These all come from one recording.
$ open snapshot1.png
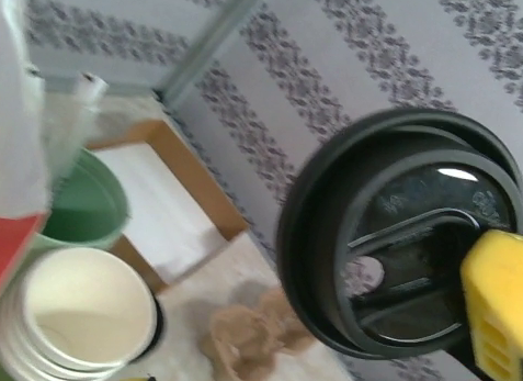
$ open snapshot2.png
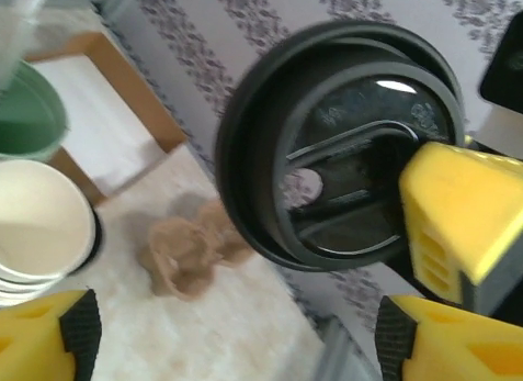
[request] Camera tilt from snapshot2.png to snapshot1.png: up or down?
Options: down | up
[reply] up
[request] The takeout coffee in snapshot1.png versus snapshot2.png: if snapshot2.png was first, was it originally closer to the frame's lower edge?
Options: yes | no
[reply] no
